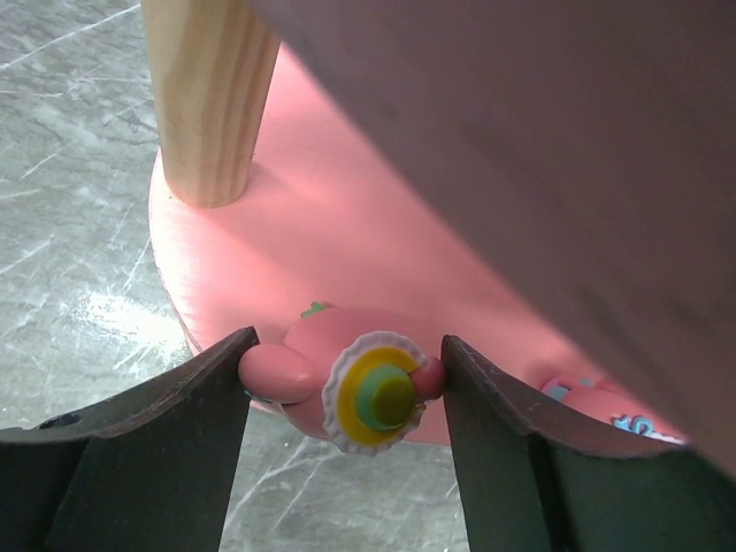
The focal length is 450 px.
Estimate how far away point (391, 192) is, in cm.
19.6
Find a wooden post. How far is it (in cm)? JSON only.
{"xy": [213, 52], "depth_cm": 9.5}
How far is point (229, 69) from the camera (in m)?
0.100
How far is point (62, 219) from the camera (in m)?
0.326
